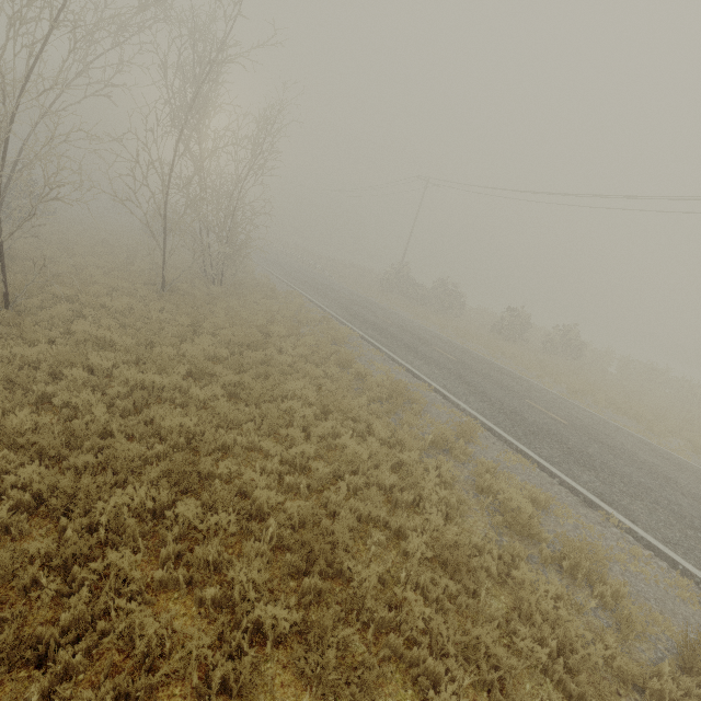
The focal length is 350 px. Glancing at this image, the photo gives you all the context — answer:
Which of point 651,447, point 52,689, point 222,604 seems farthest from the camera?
point 651,447

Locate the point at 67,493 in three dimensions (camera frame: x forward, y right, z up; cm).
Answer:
(514, -415, -210)

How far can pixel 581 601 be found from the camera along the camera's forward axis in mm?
5758

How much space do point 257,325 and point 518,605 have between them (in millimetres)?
12099

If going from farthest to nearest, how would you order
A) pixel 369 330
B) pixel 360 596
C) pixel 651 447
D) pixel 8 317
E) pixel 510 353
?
pixel 510 353, pixel 369 330, pixel 651 447, pixel 8 317, pixel 360 596

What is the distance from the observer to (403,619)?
187 inches

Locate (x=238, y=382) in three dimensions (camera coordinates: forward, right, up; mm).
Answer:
(9688, -3103, -893)

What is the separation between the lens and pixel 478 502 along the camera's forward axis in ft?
24.9

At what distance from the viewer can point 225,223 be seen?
19.5 metres

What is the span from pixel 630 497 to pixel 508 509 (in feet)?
13.8

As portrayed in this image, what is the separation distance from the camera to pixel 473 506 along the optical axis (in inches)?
293

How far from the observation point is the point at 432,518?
6.36m

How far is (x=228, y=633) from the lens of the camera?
4.02 metres

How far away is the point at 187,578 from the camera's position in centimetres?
464

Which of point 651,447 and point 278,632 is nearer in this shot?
point 278,632

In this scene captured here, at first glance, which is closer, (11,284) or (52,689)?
(52,689)

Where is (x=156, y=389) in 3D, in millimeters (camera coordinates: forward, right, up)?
(8438, -4680, -936)

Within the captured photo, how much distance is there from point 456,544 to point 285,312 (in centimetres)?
1390

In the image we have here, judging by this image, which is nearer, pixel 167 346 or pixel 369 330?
pixel 167 346

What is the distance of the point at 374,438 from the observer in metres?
8.77

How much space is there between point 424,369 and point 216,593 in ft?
38.7
